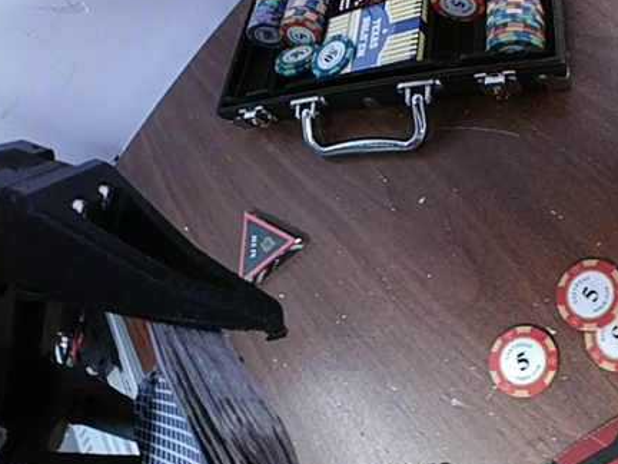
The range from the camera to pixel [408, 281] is 30.6 cm.
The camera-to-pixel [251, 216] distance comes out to 39.5 cm.
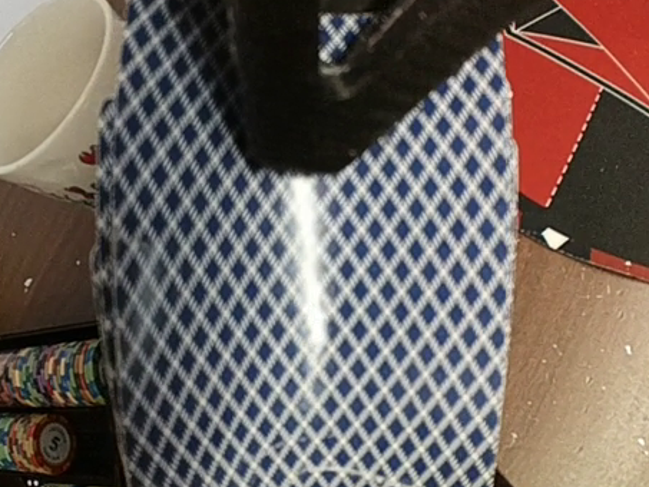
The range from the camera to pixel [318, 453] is 6.6 cm.
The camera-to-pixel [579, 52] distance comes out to 25.3 cm.
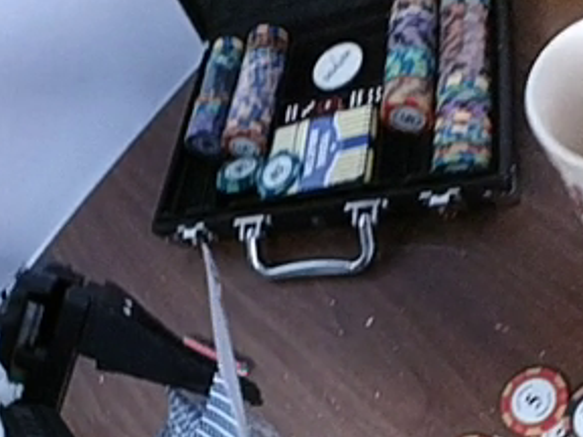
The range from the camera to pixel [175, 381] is 24.5 cm.
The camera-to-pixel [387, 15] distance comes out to 55.7 cm.
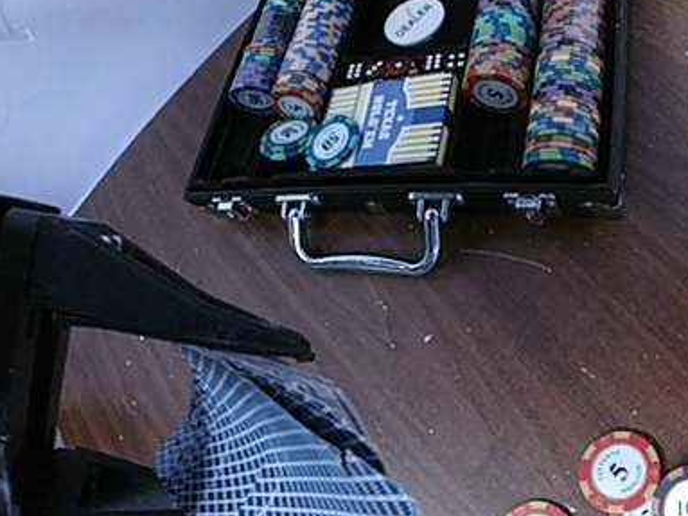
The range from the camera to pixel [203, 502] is 15.2 cm.
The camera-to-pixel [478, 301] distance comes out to 32.6 cm.
